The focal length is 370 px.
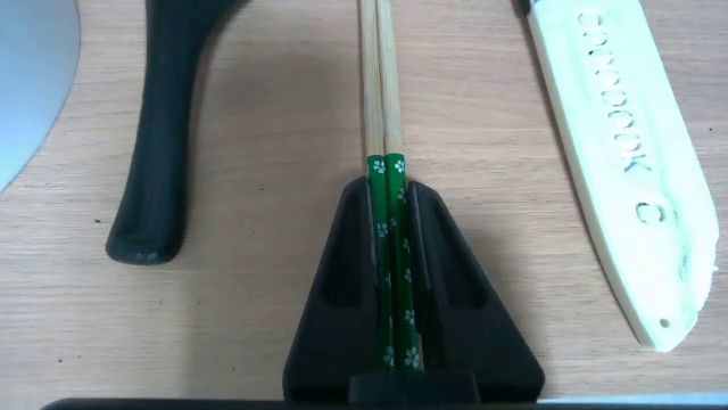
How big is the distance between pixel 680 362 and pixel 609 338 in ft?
0.081

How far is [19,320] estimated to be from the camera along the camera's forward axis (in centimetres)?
11.6

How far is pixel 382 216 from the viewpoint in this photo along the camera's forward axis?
12.2cm

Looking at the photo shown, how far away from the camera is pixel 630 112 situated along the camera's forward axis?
13.5cm

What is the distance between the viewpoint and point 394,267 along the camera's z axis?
119 millimetres

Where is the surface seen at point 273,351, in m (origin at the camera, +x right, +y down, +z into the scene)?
(-0.028, 0.046, 0.117)

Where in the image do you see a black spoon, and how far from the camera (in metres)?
[170, 125], 0.126 metres

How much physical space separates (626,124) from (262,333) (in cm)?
14.6

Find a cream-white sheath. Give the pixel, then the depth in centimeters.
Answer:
(619, 160), 13.0 centimeters

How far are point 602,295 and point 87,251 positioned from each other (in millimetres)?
175

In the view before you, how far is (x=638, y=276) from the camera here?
12.1 cm

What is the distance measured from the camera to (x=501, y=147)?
141 mm

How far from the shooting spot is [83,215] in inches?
4.97

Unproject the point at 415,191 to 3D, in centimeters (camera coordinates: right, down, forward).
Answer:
(1.7, -0.4, 12.0)

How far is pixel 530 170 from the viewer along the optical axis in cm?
13.8

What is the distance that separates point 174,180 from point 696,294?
0.575 feet
